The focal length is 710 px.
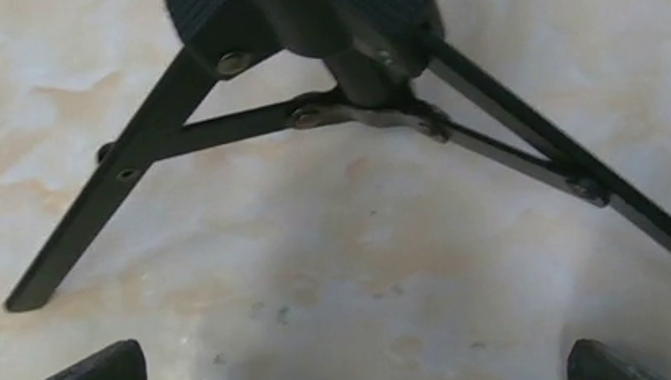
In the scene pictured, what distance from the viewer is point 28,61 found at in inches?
8.23

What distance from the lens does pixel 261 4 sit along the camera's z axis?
0.356 ft

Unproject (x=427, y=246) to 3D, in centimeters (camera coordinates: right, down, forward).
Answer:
(2.2, 1.3, 16.3)

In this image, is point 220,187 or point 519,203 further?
point 220,187

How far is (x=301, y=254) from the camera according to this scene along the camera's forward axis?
17.1cm

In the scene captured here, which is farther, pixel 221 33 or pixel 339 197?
pixel 339 197

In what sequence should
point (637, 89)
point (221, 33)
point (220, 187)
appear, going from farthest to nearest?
point (220, 187) → point (637, 89) → point (221, 33)

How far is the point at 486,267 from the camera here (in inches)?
6.20

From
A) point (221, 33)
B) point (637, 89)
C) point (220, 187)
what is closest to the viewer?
point (221, 33)

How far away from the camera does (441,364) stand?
155 millimetres

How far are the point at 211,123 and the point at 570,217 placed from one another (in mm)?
84

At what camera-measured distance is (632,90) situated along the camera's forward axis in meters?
0.159

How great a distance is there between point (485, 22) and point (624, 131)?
0.140 ft

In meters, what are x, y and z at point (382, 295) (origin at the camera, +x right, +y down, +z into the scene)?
(0.011, 0.025, 0.163)

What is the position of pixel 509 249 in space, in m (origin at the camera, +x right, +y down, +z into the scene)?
(0.039, 0.014, 0.157)

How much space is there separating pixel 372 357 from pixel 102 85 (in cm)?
10.6

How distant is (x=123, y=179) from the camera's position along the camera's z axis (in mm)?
149

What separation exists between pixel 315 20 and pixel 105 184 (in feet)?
0.210

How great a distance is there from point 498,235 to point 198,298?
0.074m

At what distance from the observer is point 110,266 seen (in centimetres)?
18.5

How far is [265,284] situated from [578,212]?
0.075 m

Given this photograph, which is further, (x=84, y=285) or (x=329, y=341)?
(x=84, y=285)

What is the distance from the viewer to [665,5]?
0.532 feet
